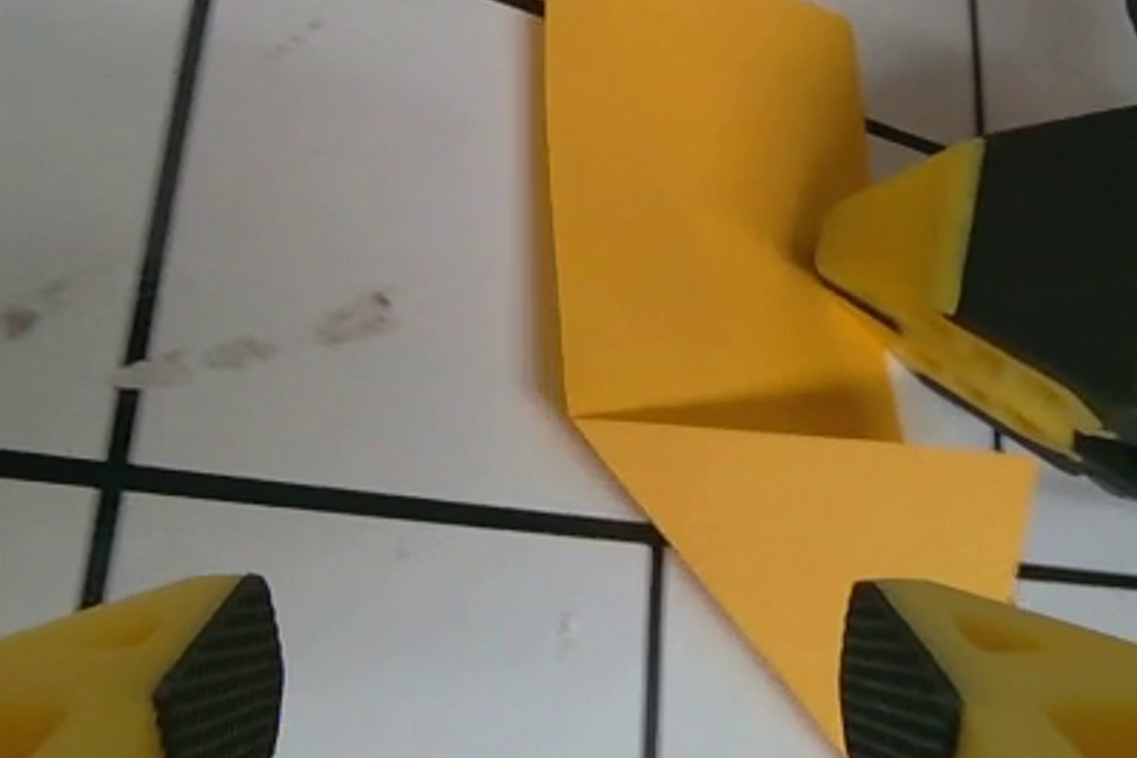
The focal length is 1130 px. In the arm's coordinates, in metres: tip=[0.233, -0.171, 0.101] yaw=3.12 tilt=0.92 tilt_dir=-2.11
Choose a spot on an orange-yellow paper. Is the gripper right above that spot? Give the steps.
Orange-yellow paper: pixel (730, 388)
Spot straight below the gripper: (219, 598)
Error right in the picture ~ 0.100 m
Error up in the picture ~ 0.039 m
Picture right, in the arm's axes = (cos(yaw), sin(yaw)) = (cos(3.12), sin(3.12)) = (-1.000, 0.022)
Picture up, in the arm's axes = (-sin(yaw), cos(yaw)) = (-0.022, -1.000)
Move = error right * picture right + error up * picture up = 0.100 * (-1.000, 0.022) + 0.039 * (-0.022, -1.000) = (-0.101, -0.037) m
Target = tip + move = (0.233, -0.171) + (-0.101, -0.037) = (0.132, -0.208) m
Distance to move = sqrt((-0.101)**2 + (-0.037)**2) = 0.108 m
Lined up (within 0.02 m)? 0.108 >= 0.02, so no
